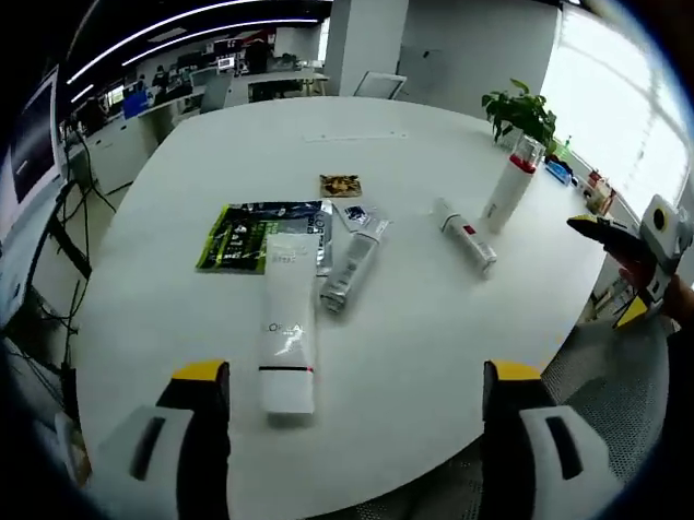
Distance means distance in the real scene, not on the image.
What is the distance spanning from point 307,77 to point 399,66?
1917mm

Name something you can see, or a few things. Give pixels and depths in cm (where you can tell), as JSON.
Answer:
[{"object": "green-and-dark sachet pack", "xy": [260, 234], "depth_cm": 26.4}, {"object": "silver tube", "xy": [350, 267], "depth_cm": 21.3}, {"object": "white tube", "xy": [287, 332], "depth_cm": 16.7}, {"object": "white tabletop", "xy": [435, 327], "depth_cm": 21.2}, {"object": "small gold packet", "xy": [341, 186], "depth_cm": 34.9}, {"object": "potted plant", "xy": [525, 111]}]

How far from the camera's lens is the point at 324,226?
0.933 feet

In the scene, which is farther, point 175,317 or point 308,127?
point 308,127

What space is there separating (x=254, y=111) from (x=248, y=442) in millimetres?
899

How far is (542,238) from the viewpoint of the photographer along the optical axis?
0.341 meters

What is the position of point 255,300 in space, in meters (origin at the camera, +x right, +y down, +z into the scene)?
(-0.091, 0.040, 0.213)

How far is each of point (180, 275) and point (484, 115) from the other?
302.5 cm

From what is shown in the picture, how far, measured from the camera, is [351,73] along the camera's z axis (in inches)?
81.57

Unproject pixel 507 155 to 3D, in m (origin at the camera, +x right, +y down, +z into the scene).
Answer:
(0.631, -0.414, 0.678)

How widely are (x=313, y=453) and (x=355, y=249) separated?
0.191 meters

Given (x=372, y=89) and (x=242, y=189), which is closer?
(x=242, y=189)

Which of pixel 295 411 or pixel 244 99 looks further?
pixel 244 99

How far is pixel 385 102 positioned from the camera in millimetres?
912

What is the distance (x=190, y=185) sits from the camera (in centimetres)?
33.5

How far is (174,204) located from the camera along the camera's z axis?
298 mm

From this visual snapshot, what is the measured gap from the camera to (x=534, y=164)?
22.7 cm

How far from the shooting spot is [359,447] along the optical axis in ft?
0.446
